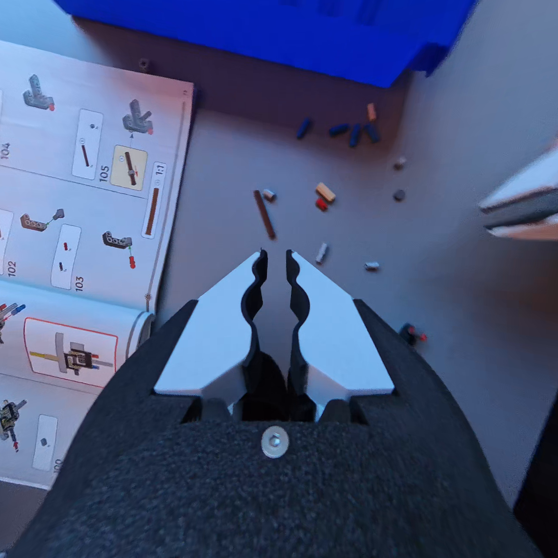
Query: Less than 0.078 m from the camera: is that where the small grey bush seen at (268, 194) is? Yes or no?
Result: no
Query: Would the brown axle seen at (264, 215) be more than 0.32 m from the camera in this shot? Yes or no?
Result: no
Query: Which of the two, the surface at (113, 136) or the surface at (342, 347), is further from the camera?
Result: the surface at (113, 136)
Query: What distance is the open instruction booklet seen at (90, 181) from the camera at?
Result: about 0.195 m
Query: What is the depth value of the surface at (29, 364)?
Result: about 0.195 m
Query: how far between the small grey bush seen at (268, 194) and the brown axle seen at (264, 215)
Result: about 0.017 m
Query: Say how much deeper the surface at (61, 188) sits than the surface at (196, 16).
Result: about 0.034 m
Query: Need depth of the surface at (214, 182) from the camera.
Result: about 0.199 m
